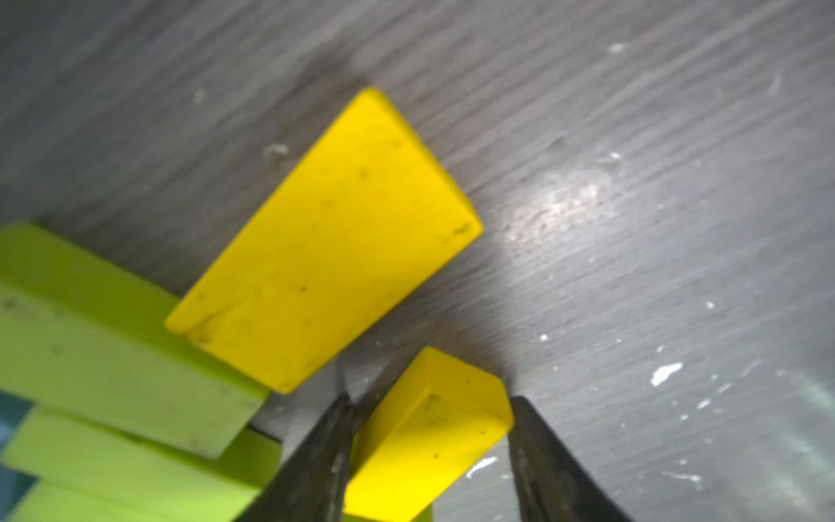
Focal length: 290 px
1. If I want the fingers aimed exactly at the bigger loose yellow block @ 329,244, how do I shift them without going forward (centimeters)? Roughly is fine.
I'd say 2 cm to the left and 7 cm up.
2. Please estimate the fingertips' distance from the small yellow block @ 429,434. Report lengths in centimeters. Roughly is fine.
2 cm.
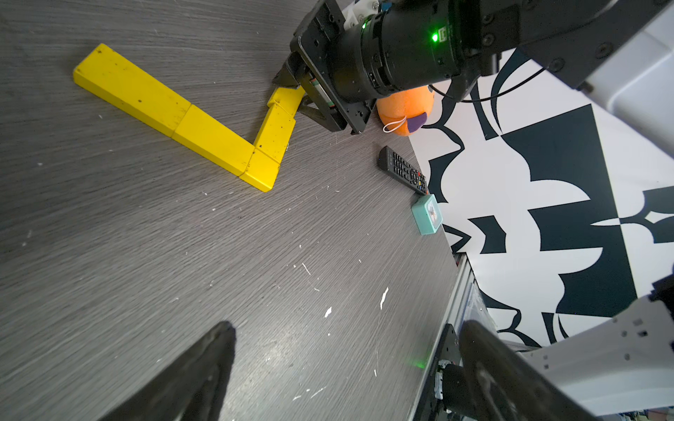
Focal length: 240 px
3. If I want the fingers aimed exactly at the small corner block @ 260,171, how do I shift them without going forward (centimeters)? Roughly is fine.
I'd say 8 cm to the left and 1 cm up.
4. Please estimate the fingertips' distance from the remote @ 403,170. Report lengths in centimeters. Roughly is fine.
39 cm.
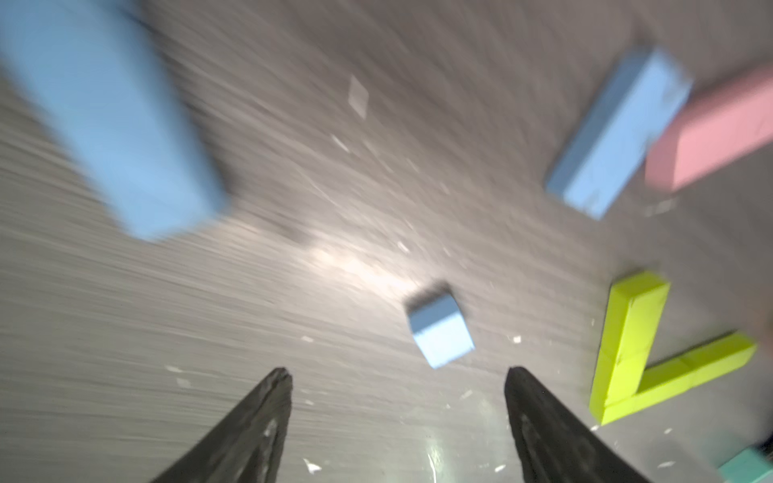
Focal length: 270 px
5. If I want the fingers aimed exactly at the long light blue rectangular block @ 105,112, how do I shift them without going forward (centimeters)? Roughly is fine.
I'd say 8 cm to the left and 8 cm up.
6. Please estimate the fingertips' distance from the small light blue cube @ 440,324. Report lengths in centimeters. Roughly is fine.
5 cm.
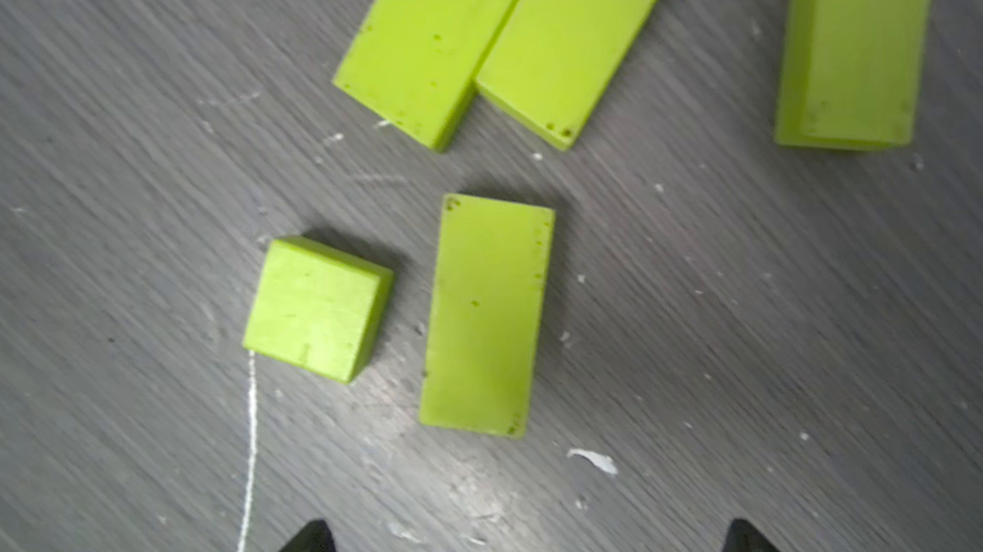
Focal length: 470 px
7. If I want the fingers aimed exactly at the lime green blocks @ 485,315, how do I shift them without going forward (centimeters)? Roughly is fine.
I'd say 2 cm to the left and 2 cm up.
